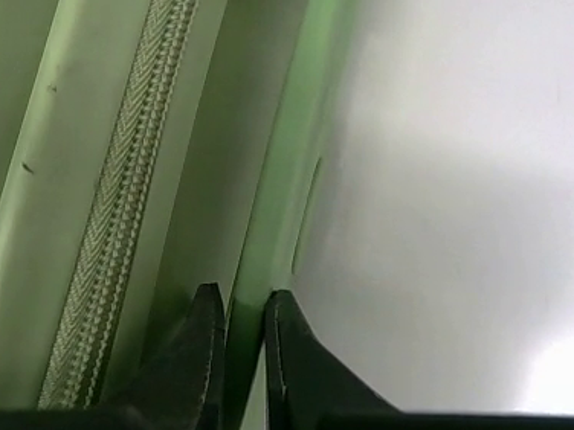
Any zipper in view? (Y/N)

Y

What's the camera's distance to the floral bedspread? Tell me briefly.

I can't answer that: there isn't a floral bedspread in the photo.

